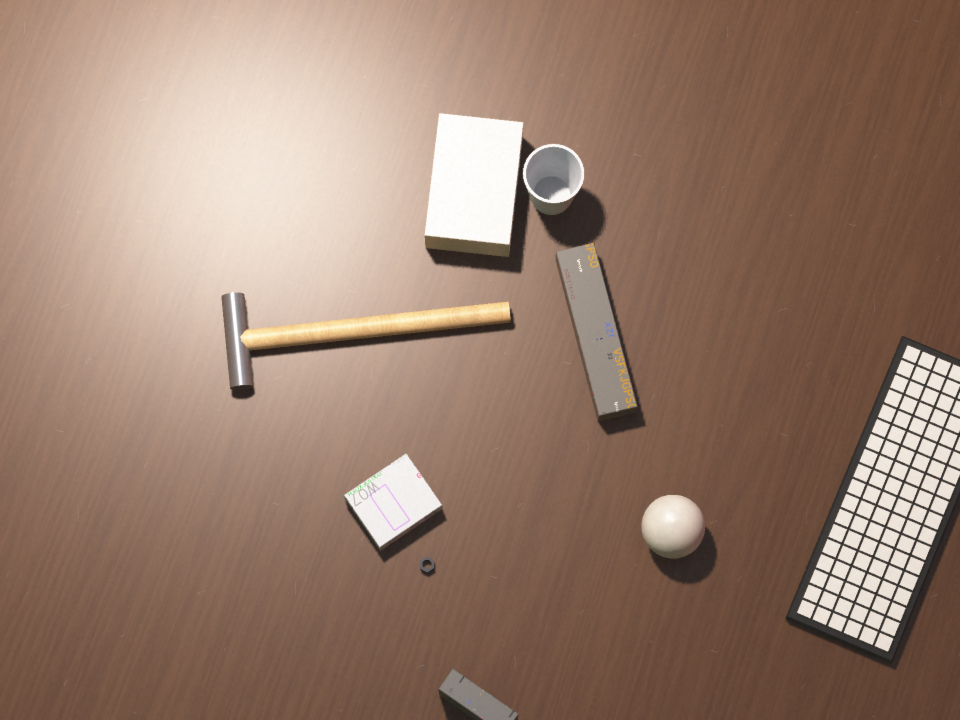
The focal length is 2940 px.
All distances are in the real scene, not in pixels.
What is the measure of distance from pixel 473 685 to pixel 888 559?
0.499 meters

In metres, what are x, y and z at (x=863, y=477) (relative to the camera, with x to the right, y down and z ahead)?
(0.440, 0.135, 3.375)

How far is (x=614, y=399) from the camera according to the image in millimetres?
3373

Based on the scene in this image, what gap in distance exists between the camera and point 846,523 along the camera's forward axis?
3.364 meters

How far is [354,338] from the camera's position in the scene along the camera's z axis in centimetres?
341.0

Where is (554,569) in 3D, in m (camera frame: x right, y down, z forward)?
(0.085, 0.240, 3.369)

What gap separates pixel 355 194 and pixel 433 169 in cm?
11.1

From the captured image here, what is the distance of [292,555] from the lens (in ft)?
11.064

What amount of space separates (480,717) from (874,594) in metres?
0.474

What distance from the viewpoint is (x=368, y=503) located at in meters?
3.358

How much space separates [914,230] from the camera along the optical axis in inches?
135.98

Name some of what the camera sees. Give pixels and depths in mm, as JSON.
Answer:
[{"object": "ball", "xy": [673, 526], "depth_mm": 3307}, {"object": "box", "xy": [474, 699], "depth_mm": 3270}]

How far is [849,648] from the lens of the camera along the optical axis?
335.1cm

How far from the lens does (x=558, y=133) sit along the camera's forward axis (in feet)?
11.411

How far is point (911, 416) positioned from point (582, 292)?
405 mm
